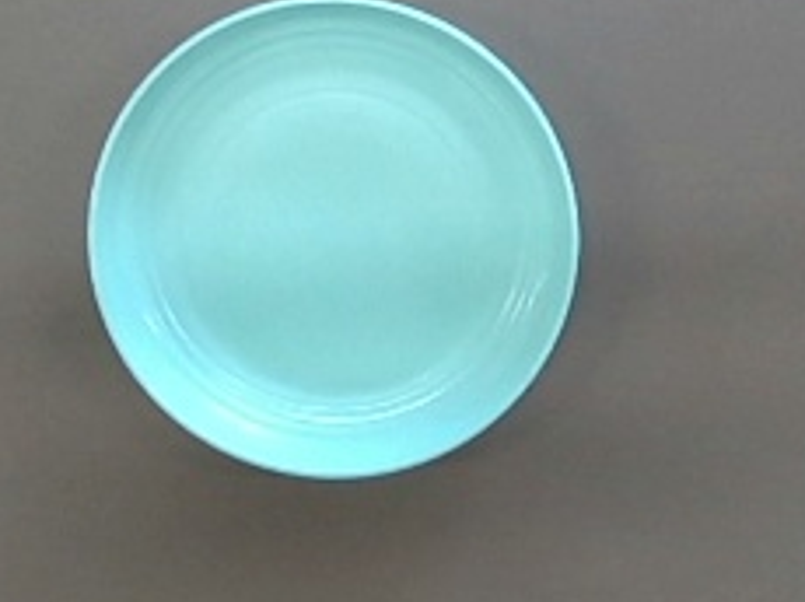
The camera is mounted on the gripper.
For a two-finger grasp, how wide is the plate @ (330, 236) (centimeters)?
About 19.7 centimeters across.
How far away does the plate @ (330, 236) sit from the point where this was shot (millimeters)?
It's roughly 568 millimeters from the lens.
